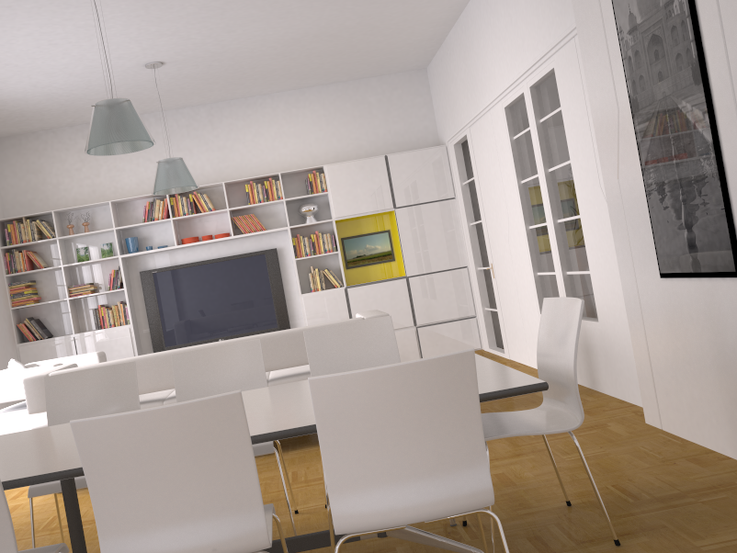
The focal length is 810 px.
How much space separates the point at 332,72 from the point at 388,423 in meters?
7.67

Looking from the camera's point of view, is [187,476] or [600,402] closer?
[187,476]

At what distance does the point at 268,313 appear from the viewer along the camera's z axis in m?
9.75

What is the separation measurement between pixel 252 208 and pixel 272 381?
435 cm

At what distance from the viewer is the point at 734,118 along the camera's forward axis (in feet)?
11.3

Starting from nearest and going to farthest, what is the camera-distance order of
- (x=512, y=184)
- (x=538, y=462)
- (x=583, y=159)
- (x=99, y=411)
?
(x=99, y=411) → (x=538, y=462) → (x=583, y=159) → (x=512, y=184)

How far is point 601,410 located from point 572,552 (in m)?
2.47

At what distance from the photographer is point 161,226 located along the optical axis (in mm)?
9713

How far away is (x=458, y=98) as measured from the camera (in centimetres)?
880

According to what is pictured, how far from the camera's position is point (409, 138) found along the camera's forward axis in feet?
33.1

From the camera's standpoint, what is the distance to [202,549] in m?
2.27

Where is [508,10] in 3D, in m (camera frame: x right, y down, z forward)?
(1.13, -2.15, 6.61)

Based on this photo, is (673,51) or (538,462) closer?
(673,51)

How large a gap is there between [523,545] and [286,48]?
605cm

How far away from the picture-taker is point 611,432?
4.85 m

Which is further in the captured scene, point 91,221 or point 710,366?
point 91,221

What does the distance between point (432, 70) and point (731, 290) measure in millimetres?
6663

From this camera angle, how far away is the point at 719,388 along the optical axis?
3991 mm

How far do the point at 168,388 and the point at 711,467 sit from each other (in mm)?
3504

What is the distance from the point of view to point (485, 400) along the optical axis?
2.73 meters

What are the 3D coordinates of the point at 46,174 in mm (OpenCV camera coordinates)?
(-3891, -1227, 9675)

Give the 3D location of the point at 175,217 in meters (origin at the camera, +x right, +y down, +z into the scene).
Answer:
(-2.28, -0.70, 9.51)

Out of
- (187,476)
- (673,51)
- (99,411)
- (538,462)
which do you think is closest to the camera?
(187,476)
